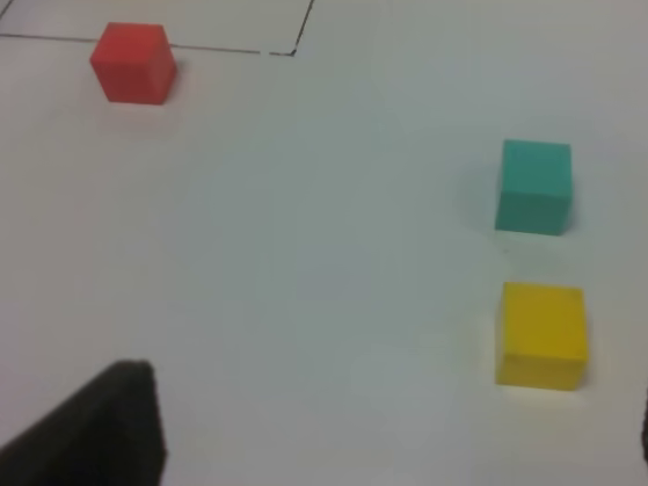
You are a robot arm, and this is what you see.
Right or left: which way to slide the gripper toward the teal-green plain cube at (534, 204)?
=> right
Straight-line distance, gripper fingertips to the red cube at (132, 62)?
=> approximately 0.414 metres
Would a move to the left bring the gripper in line with the yellow cube at (541, 326)? True or false?
=> false
Question for the scene: gripper goes 0.1 metres ahead in its facing direction — is the teal-green plain cube at (534, 204) still beyond it? True or false?
=> true
What's the depth to the yellow cube at (541, 326)?
=> approximately 0.349 metres
